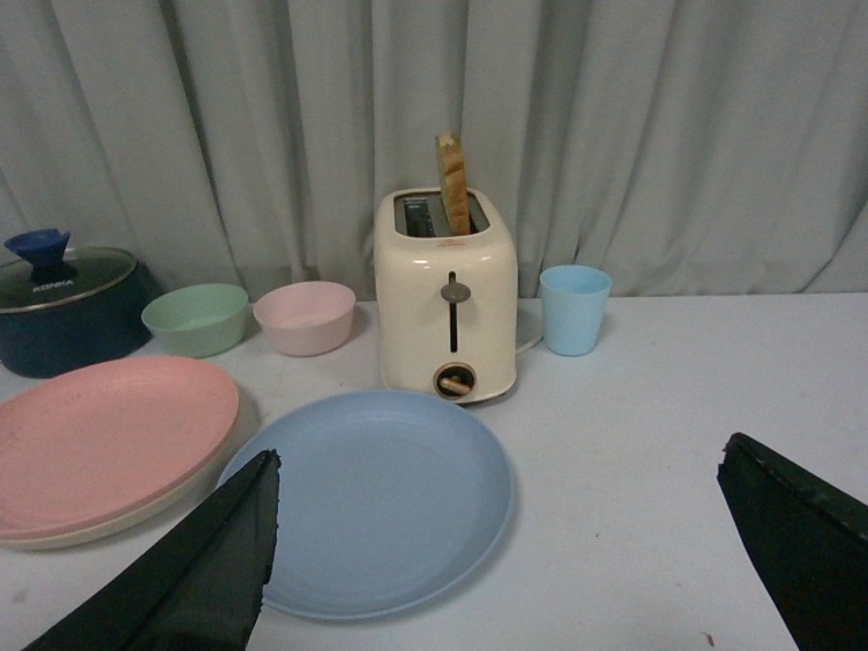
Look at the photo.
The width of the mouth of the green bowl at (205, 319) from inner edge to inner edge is 10.8 cm.
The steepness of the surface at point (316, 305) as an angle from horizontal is 62°.
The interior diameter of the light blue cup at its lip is 6.9 cm.
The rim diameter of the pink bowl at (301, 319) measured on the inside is 10.9 cm.
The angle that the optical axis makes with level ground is 30°.
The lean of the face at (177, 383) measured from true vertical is 53°.
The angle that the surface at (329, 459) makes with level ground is 2°.
